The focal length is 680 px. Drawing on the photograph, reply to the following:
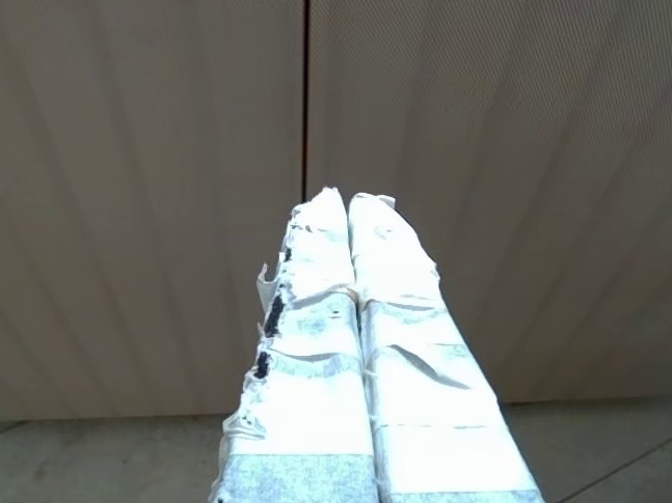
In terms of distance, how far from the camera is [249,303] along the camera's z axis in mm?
529

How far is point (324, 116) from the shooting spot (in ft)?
1.217

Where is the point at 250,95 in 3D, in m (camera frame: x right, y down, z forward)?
(-0.045, -0.081, 0.354)

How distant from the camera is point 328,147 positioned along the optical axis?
0.391 meters

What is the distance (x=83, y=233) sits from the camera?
0.439 meters

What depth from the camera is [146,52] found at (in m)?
0.325

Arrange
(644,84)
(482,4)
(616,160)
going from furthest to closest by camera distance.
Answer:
1. (616,160)
2. (644,84)
3. (482,4)

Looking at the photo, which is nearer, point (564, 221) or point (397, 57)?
point (397, 57)

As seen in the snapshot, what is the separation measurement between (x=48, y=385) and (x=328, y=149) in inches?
15.94

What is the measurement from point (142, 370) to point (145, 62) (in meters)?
0.361

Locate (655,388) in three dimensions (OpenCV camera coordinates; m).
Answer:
(0.338, 0.146, 0.737)

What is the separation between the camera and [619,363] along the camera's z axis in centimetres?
67.8

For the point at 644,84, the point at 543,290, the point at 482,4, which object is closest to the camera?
the point at 482,4

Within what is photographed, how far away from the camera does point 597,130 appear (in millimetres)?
399

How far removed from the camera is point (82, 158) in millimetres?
381

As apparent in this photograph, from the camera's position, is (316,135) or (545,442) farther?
(545,442)

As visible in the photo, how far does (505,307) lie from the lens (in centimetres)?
56.4

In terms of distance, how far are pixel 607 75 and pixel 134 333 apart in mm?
397

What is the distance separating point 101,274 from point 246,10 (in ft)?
0.814

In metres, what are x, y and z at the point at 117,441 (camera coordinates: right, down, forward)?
(-0.246, 0.214, 0.741)

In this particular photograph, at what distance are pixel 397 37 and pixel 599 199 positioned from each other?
0.199m

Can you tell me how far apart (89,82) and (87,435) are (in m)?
0.524
